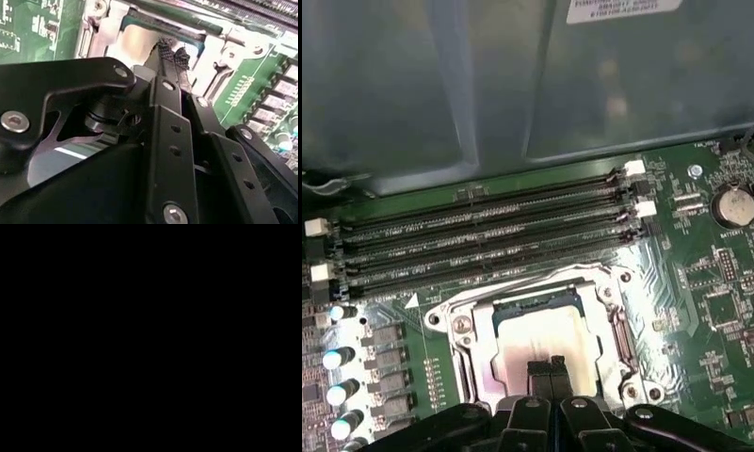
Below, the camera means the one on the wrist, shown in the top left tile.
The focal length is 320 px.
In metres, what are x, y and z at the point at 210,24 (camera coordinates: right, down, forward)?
(0.030, -0.042, 0.150)

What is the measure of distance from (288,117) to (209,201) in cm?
12.2

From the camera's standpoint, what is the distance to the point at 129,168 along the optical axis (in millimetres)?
81

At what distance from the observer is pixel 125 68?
4.68 inches

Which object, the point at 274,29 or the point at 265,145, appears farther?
the point at 274,29

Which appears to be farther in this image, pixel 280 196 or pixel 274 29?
pixel 274 29

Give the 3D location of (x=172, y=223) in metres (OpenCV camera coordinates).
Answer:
(0.004, 0.022, 0.063)

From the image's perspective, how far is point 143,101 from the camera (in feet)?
0.373

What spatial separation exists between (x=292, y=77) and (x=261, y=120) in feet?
0.107

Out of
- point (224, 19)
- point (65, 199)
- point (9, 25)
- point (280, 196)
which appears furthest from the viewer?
point (9, 25)

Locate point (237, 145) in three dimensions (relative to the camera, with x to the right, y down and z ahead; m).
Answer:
(0.028, 0.010, 0.101)

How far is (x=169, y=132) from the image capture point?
0.089m

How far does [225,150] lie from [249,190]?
0.015m

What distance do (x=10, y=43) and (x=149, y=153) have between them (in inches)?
5.32

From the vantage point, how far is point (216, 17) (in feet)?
0.481

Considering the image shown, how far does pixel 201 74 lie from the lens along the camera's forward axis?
0.166m

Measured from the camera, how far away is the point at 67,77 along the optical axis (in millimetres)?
94

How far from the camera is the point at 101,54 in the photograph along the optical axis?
0.553ft

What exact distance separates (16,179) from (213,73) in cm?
11.8

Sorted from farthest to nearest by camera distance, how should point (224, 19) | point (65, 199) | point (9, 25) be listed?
point (9, 25)
point (224, 19)
point (65, 199)

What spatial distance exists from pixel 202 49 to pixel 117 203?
10.5 centimetres

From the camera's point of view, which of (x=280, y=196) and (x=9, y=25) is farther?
(x=9, y=25)

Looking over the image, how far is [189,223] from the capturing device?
0.065 meters
